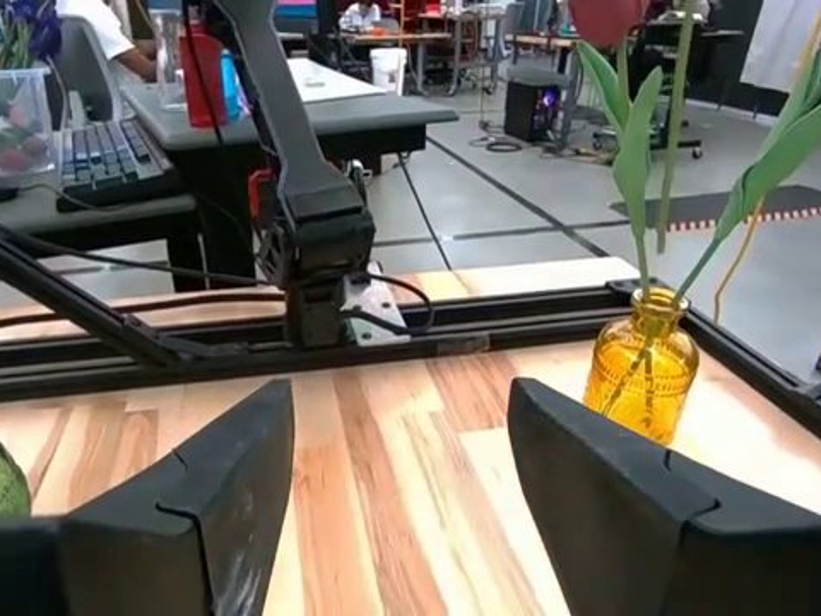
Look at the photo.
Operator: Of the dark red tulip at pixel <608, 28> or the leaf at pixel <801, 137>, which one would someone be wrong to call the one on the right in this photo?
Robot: The dark red tulip
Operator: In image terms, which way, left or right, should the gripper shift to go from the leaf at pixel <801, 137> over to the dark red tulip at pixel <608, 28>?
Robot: Left
